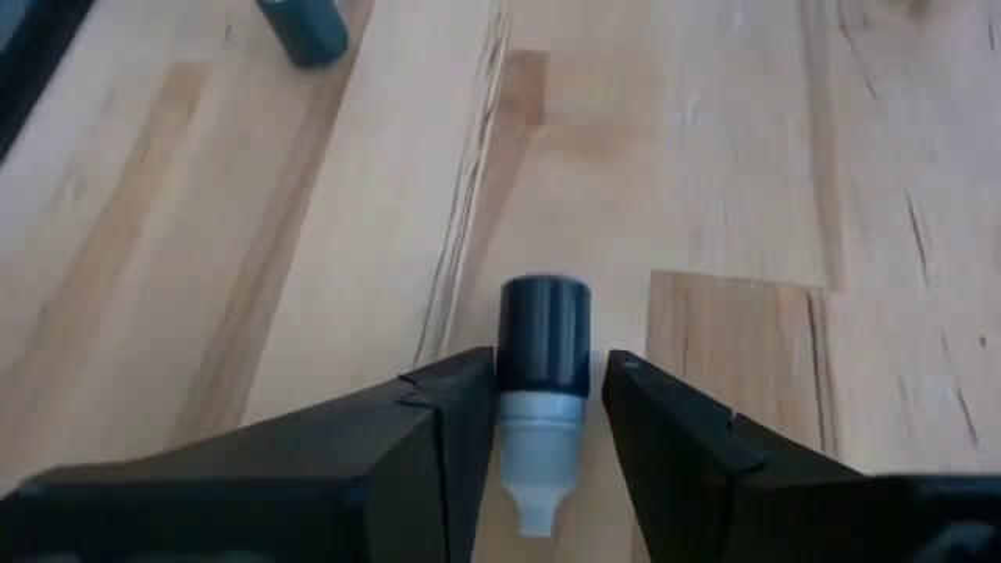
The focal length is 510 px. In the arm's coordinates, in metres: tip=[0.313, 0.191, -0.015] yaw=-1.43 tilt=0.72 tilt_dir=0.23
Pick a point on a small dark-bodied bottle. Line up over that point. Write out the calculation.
Small dark-bodied bottle: at (545, 338)
Where the gripper would land: (559, 370)
Offset right in the image ≈ -0.003 m
Offset up in the image ≈ 0.003 m
Image right, in the arm's axes = (cos(yaw), sin(yaw)) = (cos(-1.43), sin(-1.43)) = (0.140, -0.990)
Image up, in the arm's axes = (-sin(yaw), cos(yaw)) = (0.990, 0.140)
Move = offset right × image right + offset up × image up = -0.003 × (0.140, -0.990) + 0.003 × (0.990, 0.140) = (0.003, 0.003) m
Goal = tip + move = (0.313, 0.191) + (0.003, 0.003) = (0.316, 0.194) m
Length of the move = √(0.003² + 0.003²) = 0.004 m
Lined up already (within 0.02 m)? 0.004 < 0.02, so yes
